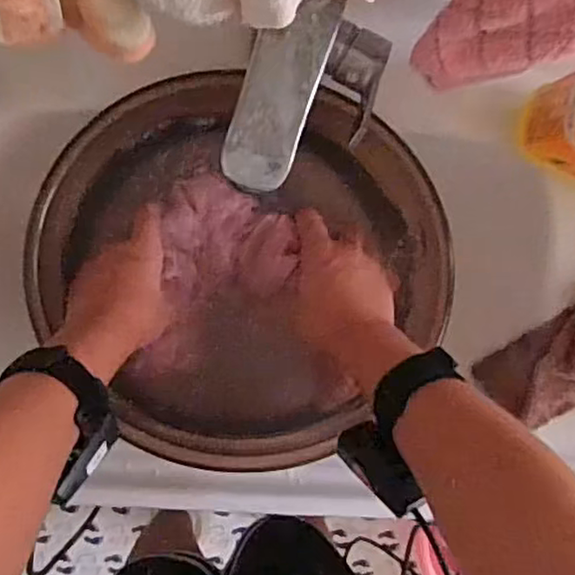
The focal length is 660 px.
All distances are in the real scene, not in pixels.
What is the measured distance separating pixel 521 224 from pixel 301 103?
34.0 centimetres

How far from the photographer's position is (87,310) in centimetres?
48.1

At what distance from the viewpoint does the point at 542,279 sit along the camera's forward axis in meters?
0.62

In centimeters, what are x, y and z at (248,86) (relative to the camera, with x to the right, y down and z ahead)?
(-2.2, -11.0, 35.4)

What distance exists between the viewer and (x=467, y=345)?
0.66 m

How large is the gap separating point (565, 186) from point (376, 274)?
0.638 feet

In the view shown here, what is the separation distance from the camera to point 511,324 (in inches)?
24.95

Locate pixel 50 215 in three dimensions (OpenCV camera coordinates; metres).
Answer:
(-0.186, -0.057, 0.505)

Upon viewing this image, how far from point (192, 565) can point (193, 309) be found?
40.5 centimetres

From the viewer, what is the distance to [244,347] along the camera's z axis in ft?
1.86

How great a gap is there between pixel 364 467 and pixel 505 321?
242 millimetres

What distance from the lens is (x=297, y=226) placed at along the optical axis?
568mm

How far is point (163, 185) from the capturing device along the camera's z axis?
558 millimetres

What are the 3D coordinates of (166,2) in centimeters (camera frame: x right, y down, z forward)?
(-6.3, -14.7, 33.3)

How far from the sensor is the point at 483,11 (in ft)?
1.21

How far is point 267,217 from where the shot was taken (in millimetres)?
565
